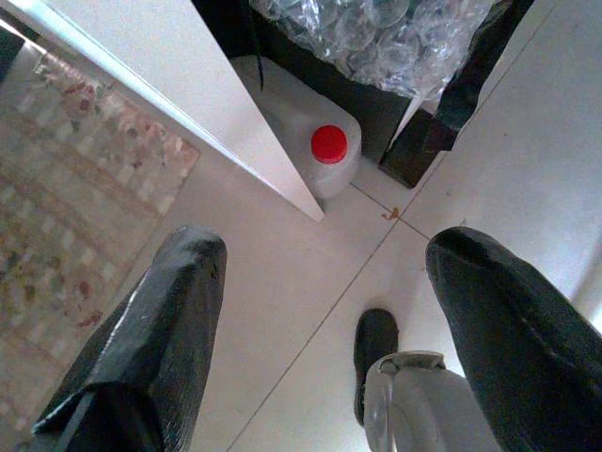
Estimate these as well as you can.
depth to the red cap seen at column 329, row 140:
44.5 cm
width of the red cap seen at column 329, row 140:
4.1 cm
